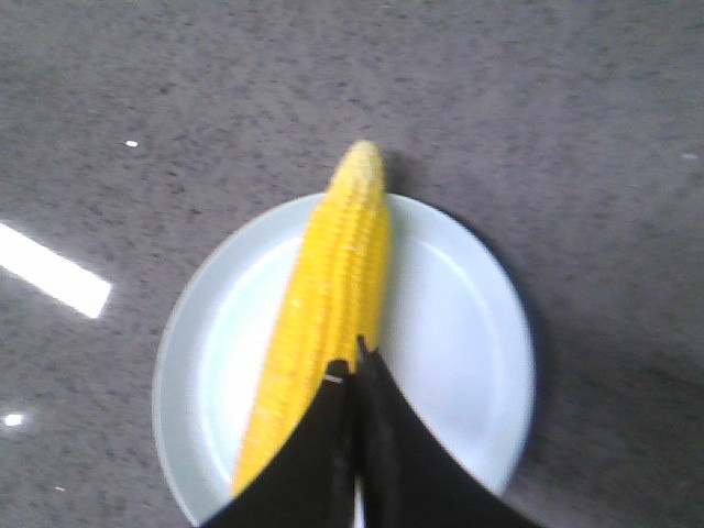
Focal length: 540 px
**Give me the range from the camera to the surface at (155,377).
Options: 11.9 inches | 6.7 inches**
11.9 inches

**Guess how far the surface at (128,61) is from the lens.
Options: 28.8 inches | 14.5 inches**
14.5 inches

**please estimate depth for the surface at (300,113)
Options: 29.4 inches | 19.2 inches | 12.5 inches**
12.5 inches

